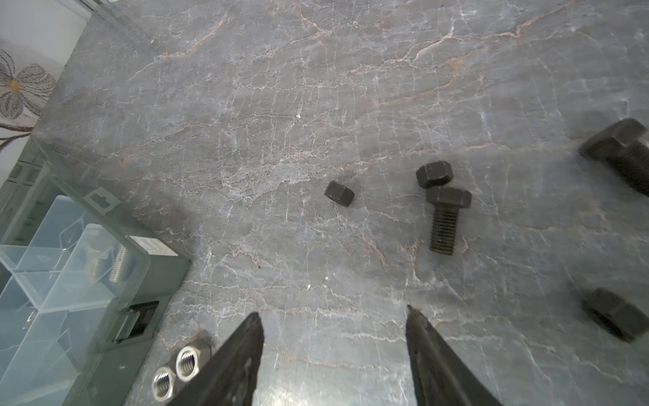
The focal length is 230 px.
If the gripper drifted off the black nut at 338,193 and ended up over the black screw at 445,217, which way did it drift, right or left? Right
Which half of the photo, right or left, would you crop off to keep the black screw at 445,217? Left
